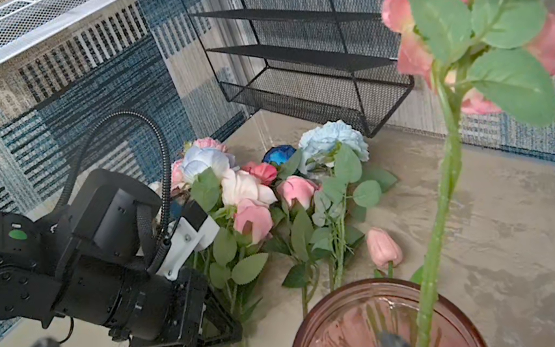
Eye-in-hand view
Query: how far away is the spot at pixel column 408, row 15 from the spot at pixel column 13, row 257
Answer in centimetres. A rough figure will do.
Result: about 32 centimetres
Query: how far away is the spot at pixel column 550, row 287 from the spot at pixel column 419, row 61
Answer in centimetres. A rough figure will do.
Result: about 36 centimetres
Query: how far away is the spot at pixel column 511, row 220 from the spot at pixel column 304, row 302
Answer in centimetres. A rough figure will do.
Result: about 26 centimetres
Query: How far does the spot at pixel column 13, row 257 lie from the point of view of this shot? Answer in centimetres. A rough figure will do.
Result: about 32 centimetres
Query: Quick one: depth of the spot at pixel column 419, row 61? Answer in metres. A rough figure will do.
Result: about 0.24 metres
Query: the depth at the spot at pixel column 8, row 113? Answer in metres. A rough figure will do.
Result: about 0.66 metres
